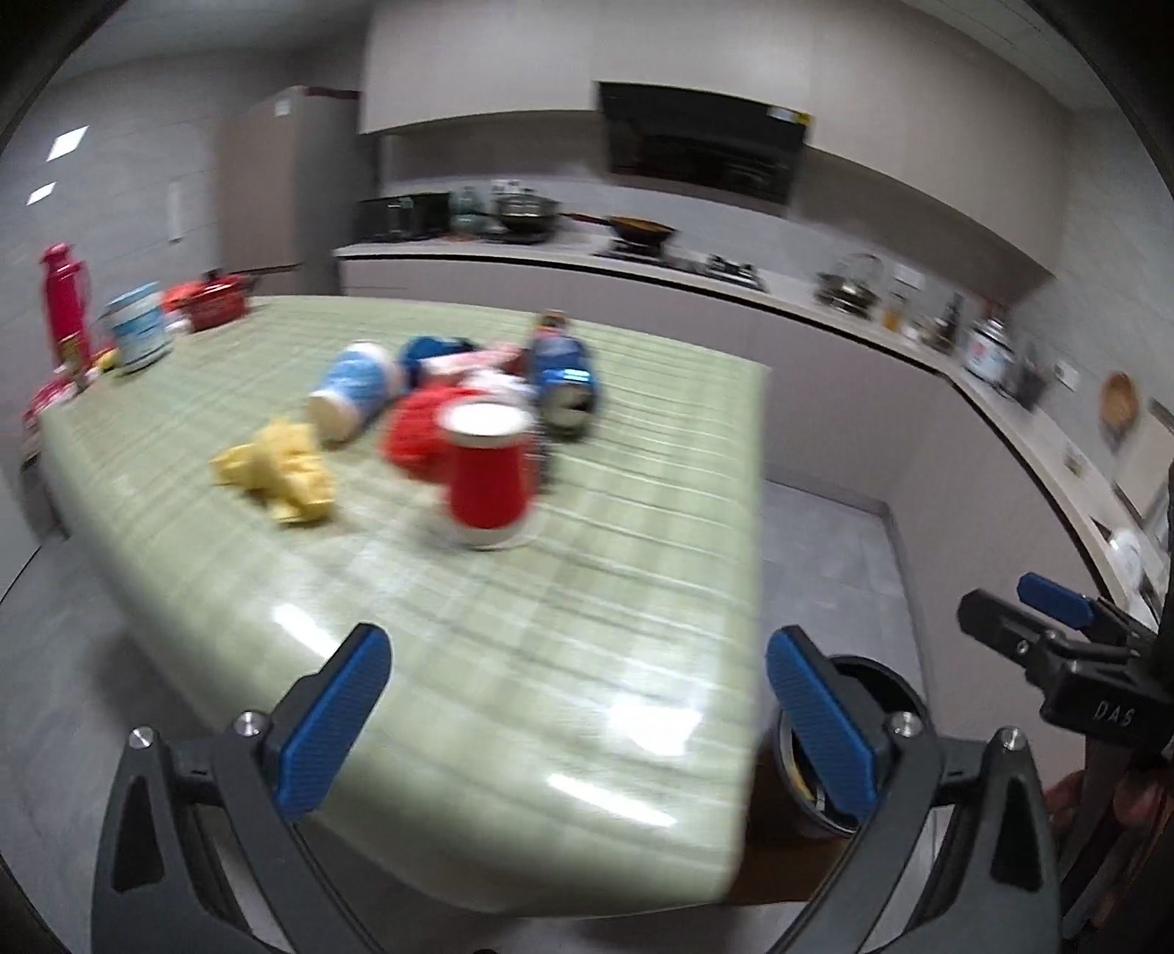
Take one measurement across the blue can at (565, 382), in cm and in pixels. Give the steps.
Actual size ≈ 5.4 cm
Edges: (535, 390), (595, 375)
Size in pixels = √((595 − 535)² + (390 − 375)²) = 62 px
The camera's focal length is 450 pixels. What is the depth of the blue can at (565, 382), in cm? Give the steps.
Depth = focal length × actual size ÷ size in pixels = 450 × 5.4 ÷ 62 = 39.2 cm
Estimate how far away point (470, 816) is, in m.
0.160
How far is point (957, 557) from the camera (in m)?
1.096
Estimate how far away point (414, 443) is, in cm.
33.0
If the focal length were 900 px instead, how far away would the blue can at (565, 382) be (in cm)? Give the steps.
Depth = focal length × actual size ÷ size in pixels = 900 × 5.4 ÷ 62 = 78.4 cm
